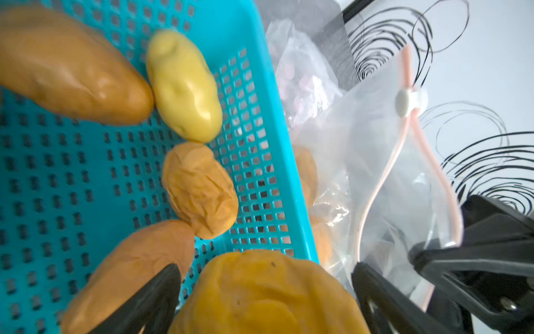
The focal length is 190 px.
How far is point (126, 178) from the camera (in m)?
0.171
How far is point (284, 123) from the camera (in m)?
0.167
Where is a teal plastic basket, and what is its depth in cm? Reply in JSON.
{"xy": [82, 191], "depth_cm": 15.1}
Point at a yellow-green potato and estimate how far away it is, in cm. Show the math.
Location: (182, 81)
Edges: (154, 94), (213, 78)
Size in pixels = √((213 − 154)² + (94 − 78)²) = 61 px
Actual size ≈ 5.2 cm
Distance = focal length × actual size / size in pixels = 190 × 5.2 / 61 = 16.2 cm
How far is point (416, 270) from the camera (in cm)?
13.1
